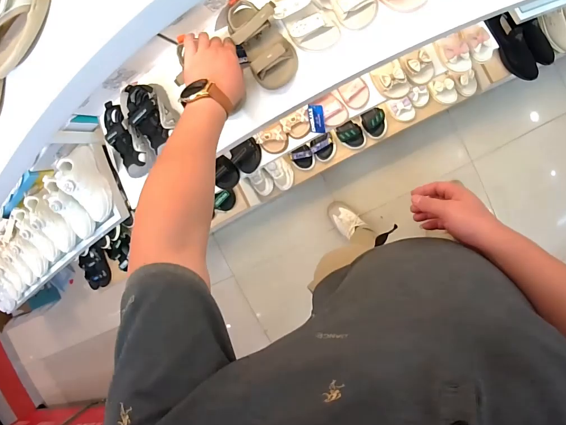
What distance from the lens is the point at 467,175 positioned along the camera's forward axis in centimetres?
135.8

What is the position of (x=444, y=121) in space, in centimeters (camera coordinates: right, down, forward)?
(66.8, -38.4, 128.7)

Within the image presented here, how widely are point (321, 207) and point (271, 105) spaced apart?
0.95 meters

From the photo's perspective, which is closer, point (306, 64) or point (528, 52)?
point (306, 64)

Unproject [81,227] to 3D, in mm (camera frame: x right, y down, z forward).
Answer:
(-489, 35, 730)

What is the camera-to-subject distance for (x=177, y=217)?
0.35 meters

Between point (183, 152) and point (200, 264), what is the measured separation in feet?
0.44

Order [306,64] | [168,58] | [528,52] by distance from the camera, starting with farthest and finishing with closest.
[528,52], [168,58], [306,64]

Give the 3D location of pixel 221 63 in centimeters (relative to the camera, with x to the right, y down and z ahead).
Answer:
(-9.6, -22.3, 48.1)

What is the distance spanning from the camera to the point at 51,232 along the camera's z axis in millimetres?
744

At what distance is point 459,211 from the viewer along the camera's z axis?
1.322 feet

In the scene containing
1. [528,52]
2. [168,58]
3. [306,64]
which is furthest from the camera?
[528,52]

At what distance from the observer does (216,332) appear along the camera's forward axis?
294 millimetres

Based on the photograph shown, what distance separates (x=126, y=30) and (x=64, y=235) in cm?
73.8

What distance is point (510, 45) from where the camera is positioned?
853 millimetres

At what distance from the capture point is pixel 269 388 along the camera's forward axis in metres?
0.23

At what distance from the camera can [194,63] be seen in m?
0.48

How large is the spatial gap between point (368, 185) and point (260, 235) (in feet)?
1.78

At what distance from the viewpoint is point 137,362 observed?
0.764 ft

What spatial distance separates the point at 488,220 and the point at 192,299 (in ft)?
1.16

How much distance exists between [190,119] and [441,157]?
1.23 meters
